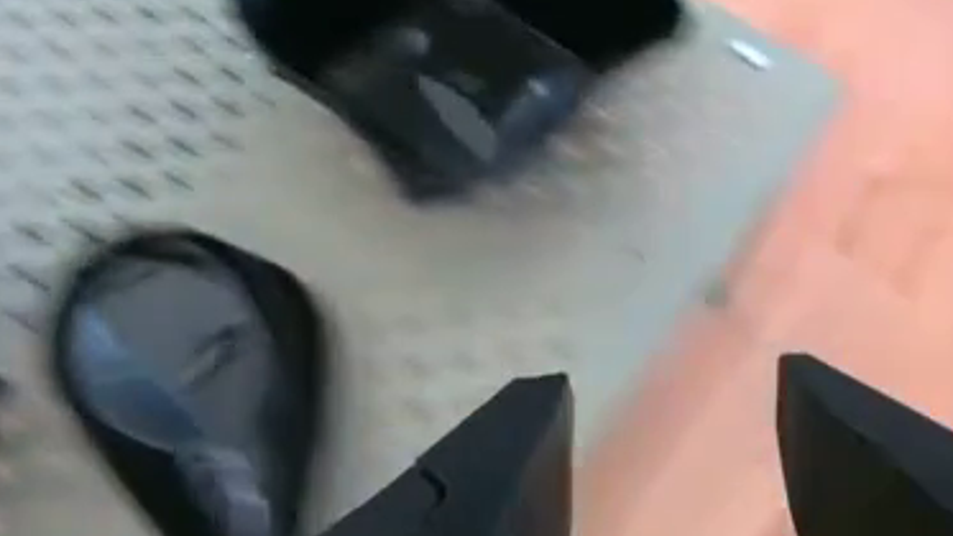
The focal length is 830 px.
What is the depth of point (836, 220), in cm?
40.4
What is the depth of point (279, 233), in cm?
20.9
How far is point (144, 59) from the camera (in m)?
0.228
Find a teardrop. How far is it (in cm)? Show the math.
Pixel: (185, 366)
Endpoints: (64, 392), (319, 406)
Span in pixels = √((319 - 64)² + (406 - 392)²) = 255 px
Real span ≈ 5.0 cm
Depth = focal length · real span / span in pixels = 830 · 5.0 / 255 = 16.3 cm
